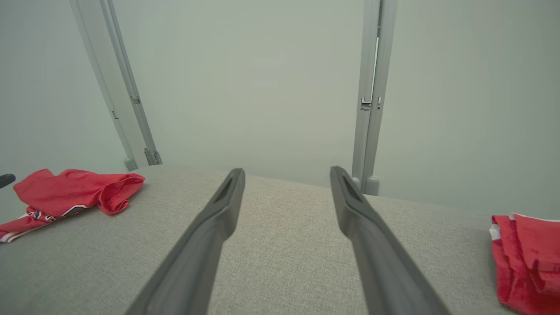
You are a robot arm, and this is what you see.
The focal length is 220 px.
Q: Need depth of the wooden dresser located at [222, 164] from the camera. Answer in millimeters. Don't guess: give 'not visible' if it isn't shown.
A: not visible
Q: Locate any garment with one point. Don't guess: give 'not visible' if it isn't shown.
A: [74, 190]
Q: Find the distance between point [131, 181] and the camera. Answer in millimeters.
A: 444 millimetres.
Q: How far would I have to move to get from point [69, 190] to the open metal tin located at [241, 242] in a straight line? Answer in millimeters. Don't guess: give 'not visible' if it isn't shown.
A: not visible
